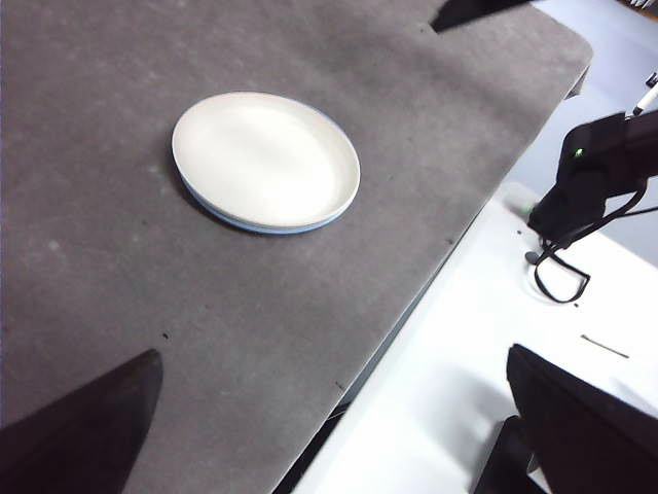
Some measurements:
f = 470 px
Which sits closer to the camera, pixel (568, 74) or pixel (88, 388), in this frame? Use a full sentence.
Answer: Out of pixel (568, 74) and pixel (88, 388), closest to the camera is pixel (88, 388).
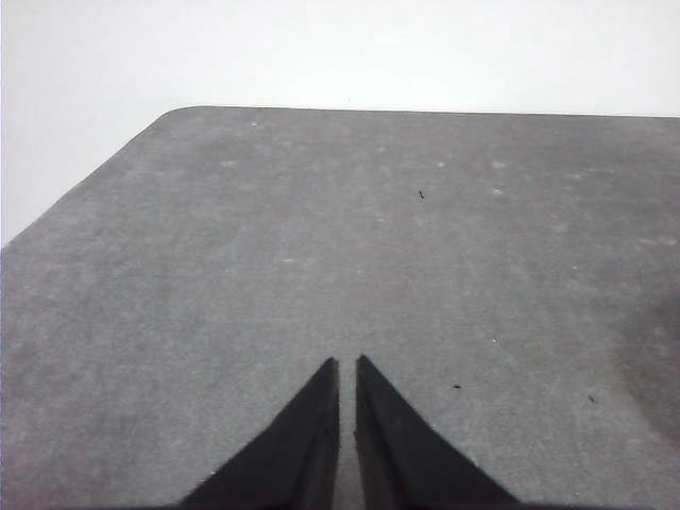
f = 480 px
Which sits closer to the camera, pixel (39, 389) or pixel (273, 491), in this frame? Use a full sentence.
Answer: Out of pixel (39, 389) and pixel (273, 491), closest to the camera is pixel (273, 491).
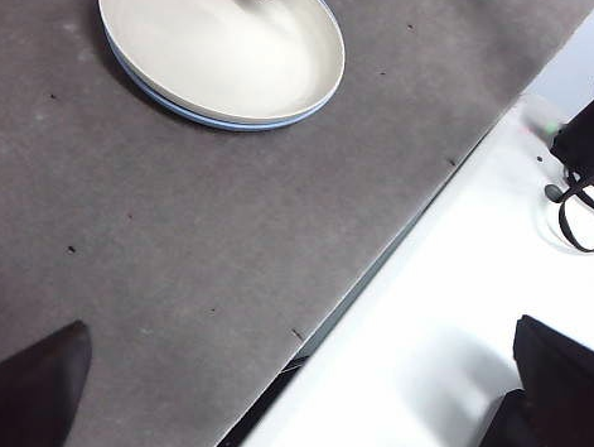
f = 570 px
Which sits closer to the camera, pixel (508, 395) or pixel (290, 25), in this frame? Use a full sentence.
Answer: Out of pixel (508, 395) and pixel (290, 25), closest to the camera is pixel (508, 395).
